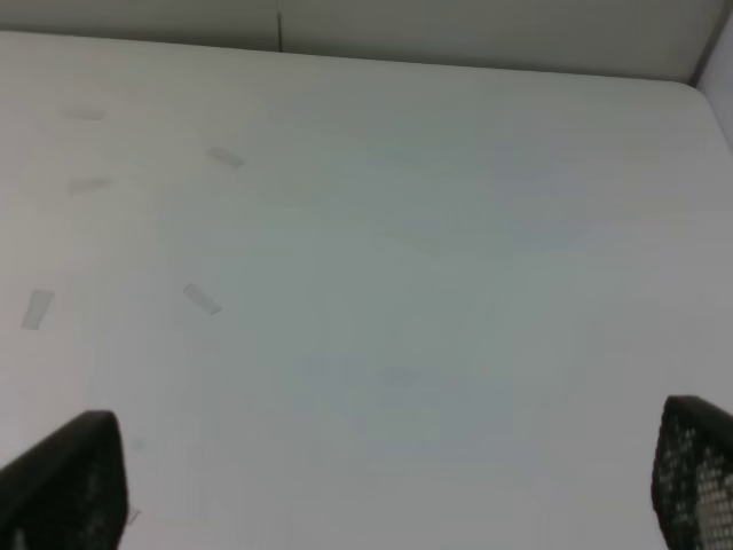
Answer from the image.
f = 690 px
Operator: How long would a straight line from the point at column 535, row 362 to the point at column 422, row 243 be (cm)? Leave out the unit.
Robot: 12.4
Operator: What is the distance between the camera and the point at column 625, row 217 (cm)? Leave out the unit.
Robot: 54.7
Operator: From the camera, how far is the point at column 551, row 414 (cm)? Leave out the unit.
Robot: 42.3
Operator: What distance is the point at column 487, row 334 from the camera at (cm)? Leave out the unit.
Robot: 46.1
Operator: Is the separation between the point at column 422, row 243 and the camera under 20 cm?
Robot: No.
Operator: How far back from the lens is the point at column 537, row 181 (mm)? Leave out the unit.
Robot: 570
